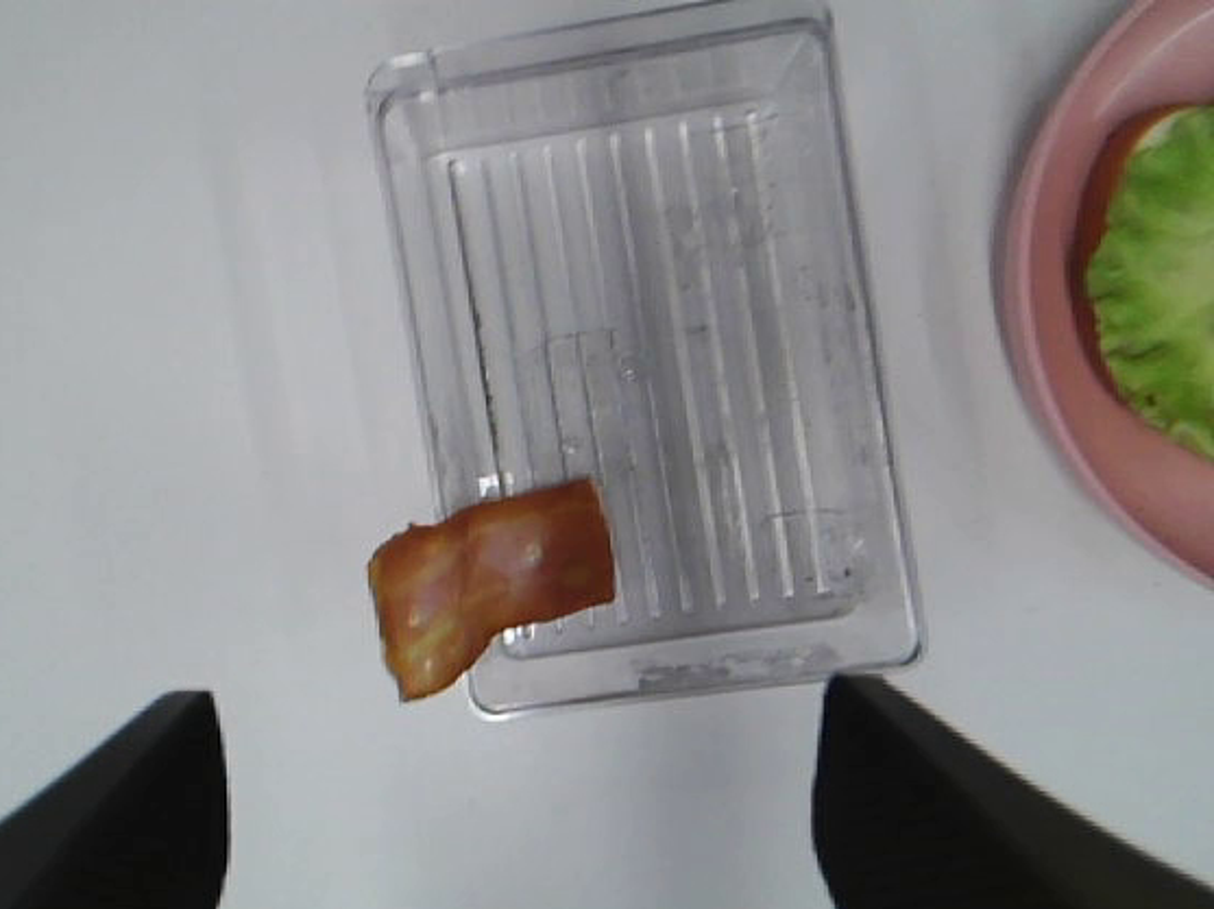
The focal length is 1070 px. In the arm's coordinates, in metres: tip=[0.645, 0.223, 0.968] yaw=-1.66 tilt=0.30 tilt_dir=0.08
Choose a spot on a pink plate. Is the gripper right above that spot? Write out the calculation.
Pink plate: pixel (1154, 59)
Spot straight below the gripper: (533, 521)
Offset right in the image ~ 0.188 m
Offset up in the image ~ 0.147 m
Image right, in the arm's axes = (cos(yaw), sin(yaw)) = (cos(-1.66), sin(-1.66)) = (-0.089, -0.996)
Image up, in the arm's axes = (-sin(yaw), cos(yaw)) = (0.996, -0.089)
Move = offset right * image right + offset up * image up = 0.188 * (-0.089, -0.996) + 0.147 * (0.996, -0.089) = (0.130, -0.200) m
Target = tip + move = (0.645, 0.223) + (0.130, -0.200) = (0.775, 0.023) m
Length of the move = sqrt(0.130**2 + (-0.200)**2) = 0.239 m
Lined up (within 0.02 m)? 0.239 >= 0.02, so no
